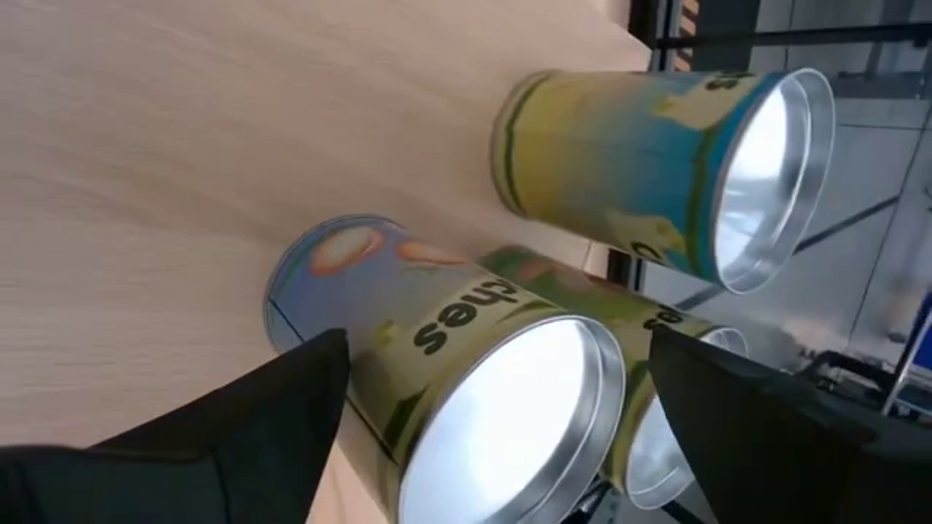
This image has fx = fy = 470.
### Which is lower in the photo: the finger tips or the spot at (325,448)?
The spot at (325,448)

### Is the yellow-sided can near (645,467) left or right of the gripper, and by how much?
Right by 5.4 cm

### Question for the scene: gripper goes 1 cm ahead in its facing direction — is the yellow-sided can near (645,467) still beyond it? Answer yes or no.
Yes

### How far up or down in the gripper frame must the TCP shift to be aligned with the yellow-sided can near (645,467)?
Down by 6.9 cm

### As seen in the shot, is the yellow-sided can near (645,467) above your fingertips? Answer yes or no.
No

